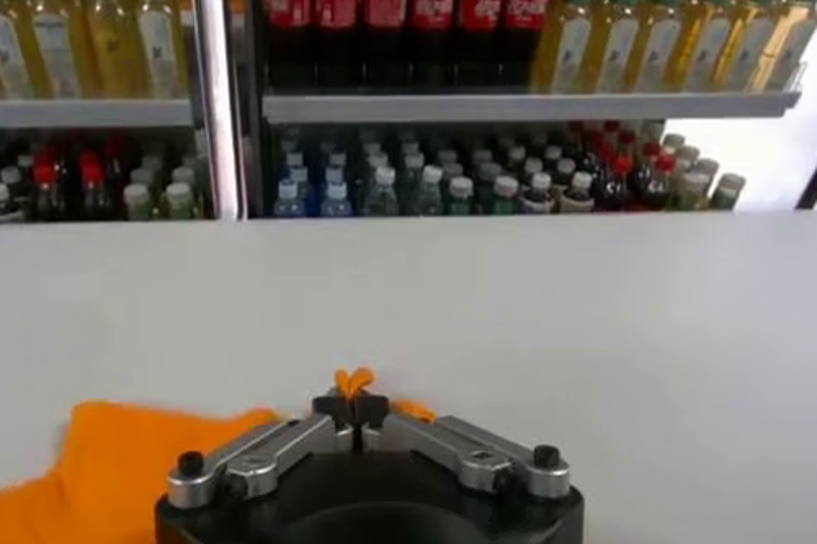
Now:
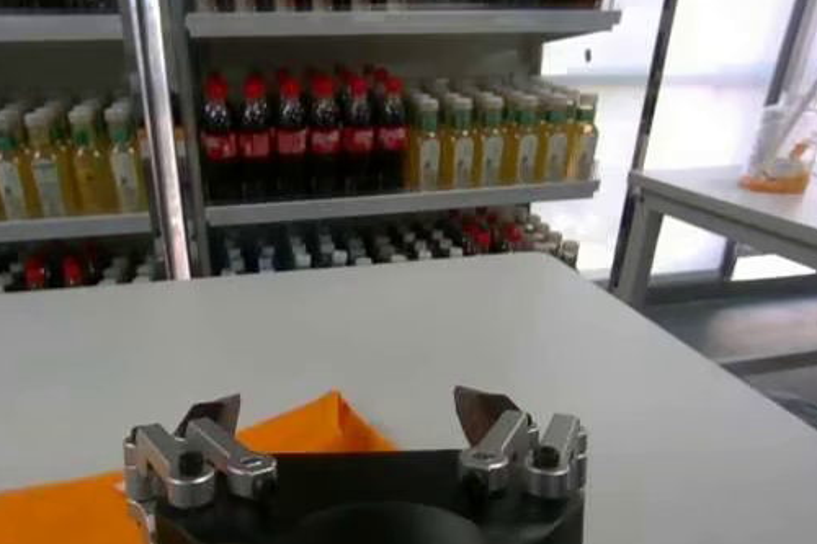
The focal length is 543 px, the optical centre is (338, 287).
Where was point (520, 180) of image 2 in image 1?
[689, 85]
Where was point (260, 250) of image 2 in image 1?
[328, 158]
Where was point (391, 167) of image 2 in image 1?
[517, 55]
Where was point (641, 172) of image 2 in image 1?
out of view
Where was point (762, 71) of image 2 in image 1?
out of view
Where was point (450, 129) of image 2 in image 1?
[608, 5]
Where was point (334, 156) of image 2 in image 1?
[442, 33]
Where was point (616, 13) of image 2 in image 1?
out of view
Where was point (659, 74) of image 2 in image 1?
out of view
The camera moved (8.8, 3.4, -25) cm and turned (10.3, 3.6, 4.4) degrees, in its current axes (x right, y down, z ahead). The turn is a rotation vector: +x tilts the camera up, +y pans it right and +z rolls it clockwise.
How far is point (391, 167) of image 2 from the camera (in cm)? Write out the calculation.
In image 1: (517, 55)
Lens distortion: small
Without the rotation = (517, 55) rotated by (-10.3, -3.6, -4.4) degrees = (457, 156)
Parallax in x = 457 − 391 = 66 px
Pixels from centre = 457 − 338 = 119 px
Depth = (focal length × move right − pixels from centre × move ahead) / parallax = (543 × 8.8 − 119 × (-25)) / 66 = (4778.4 − (-2975)) / 66 = 7753.4 / 66 = 117.5 cm
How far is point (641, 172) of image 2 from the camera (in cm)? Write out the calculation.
In image 1: out of view, so can't triangulate
Depth by eye ≈ 108.5 cm
